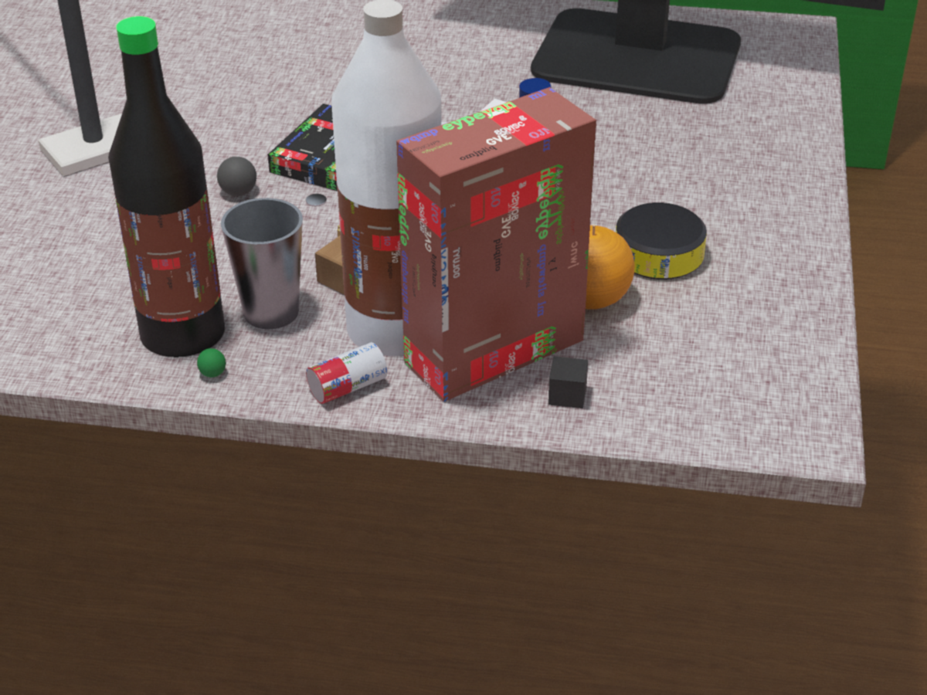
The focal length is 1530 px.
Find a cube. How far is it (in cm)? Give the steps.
Position in the image: (568, 382)
Edge pixels: (565, 406), (570, 358)
Apparent size = sqrt((570 - 565)^2 + (406 - 358)^2) = 48 px
Physical size: about 4.1 cm
Depth = focal length * physical size / apparent size = 1530 * 4.1 / 48 = 130.7 cm
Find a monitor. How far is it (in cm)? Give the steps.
Position in the image: (644, 51)
Edge pixels: (548, 32), (735, 59)
Apparent size = sqrt((735 - 548)^2 + (59 - 32)^2) = 189 px
Physical size: about 21.9 cm
Depth = focal length * physical size / apparent size = 1530 * 21.9 / 189 = 177.3 cm
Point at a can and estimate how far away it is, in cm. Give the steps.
Position in the image: (663, 239)
Edge pixels: (626, 240), (705, 240)
Apparent size = 705 - 626 = 79 px
Physical size: about 7.4 cm
Depth = focal length * physical size / apparent size = 1530 * 7.4 / 79 = 143.3 cm
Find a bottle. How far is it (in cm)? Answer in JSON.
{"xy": [368, 172], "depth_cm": 122.3}
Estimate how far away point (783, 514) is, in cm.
223.7
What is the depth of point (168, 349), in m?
1.335
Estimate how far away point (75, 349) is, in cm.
134.9
